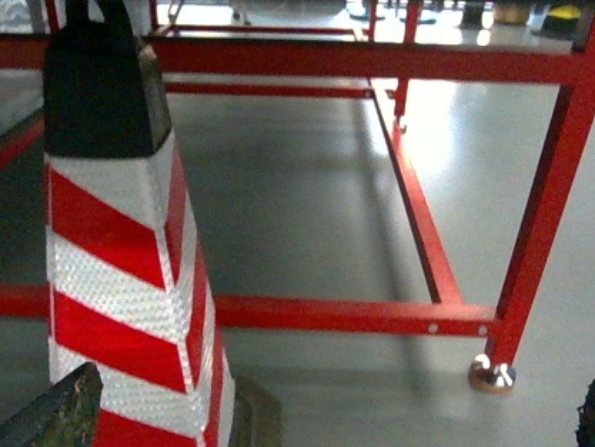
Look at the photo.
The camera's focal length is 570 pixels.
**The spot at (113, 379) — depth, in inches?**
23.5

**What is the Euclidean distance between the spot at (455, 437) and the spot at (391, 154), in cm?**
88.4

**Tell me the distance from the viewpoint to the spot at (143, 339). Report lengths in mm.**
581

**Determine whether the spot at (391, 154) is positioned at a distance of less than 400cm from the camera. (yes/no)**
Yes

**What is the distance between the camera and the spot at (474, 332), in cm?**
92.9

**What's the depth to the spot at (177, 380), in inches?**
23.7

